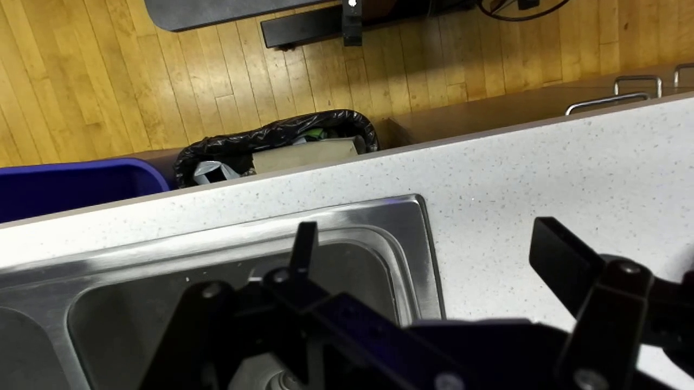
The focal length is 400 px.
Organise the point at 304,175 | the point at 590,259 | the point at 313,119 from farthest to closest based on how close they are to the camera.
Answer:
the point at 313,119
the point at 304,175
the point at 590,259

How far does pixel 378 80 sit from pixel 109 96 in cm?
81.8

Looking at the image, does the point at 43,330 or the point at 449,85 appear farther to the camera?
the point at 449,85

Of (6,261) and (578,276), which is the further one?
(6,261)

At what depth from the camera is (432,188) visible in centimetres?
39.6

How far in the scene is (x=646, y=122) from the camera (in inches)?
15.07

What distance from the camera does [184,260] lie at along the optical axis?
1.355 ft

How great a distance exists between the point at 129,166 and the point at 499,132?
654 mm

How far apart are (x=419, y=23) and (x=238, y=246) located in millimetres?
1002

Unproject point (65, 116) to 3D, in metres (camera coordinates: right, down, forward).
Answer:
(-0.879, -0.246, 1.229)

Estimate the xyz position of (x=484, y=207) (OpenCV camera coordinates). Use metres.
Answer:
(0.136, 0.011, 0.403)

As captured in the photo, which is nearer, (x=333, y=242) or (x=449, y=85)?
(x=333, y=242)

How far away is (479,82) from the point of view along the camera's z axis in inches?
47.99

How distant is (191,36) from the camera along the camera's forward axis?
116.8 centimetres

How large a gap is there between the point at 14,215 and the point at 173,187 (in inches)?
11.11

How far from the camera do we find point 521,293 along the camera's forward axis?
16.83 inches

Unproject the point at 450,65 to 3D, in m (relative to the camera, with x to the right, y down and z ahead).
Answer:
(0.304, -0.396, 1.206)

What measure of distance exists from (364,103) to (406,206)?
884mm

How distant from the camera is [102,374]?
456 millimetres

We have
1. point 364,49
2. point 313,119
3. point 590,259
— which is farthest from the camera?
point 364,49

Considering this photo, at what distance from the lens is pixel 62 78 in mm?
1198

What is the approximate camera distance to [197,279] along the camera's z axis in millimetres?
425

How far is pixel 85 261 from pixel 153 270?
6.8 cm
